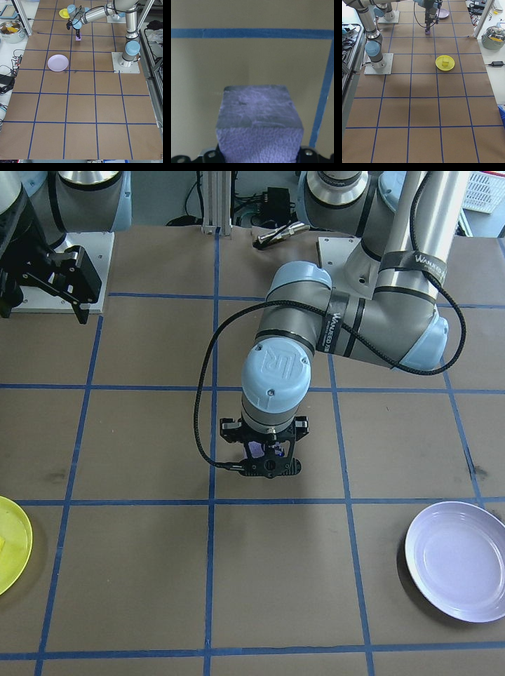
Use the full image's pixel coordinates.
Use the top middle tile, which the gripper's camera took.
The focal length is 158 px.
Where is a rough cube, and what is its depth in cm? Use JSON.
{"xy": [259, 125], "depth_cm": 10.1}
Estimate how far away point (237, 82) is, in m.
0.191
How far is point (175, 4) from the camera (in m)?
0.159
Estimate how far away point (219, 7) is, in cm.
15.9
